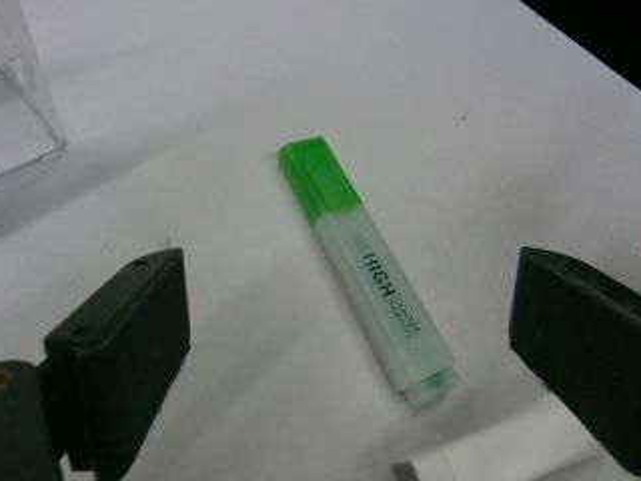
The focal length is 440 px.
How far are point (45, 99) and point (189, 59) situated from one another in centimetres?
8.5

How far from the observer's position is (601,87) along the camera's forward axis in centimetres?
31.3

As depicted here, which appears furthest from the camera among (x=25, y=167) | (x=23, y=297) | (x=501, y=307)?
(x=501, y=307)

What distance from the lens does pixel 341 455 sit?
0.150 metres

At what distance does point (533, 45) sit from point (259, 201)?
0.256m

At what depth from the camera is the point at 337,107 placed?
0.234 metres

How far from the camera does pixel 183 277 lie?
9.6cm

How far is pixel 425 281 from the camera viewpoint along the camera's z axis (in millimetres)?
194

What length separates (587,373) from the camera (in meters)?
0.078

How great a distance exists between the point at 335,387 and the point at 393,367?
0.023 meters

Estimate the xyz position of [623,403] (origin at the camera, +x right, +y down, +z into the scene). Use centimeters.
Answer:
(5.0, 2.7, 7.1)

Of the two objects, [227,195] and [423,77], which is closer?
[227,195]

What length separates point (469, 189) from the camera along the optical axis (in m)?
0.229

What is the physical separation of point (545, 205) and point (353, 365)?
147 mm

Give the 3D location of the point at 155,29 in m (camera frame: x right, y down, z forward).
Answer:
(-0.088, -0.112, 0.229)

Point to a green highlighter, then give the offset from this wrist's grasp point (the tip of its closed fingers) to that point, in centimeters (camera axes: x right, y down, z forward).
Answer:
(367, 267), offset (1.0, 0.3, 5.9)

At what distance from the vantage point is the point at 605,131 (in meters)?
0.287

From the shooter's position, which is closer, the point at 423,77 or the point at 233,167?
the point at 233,167
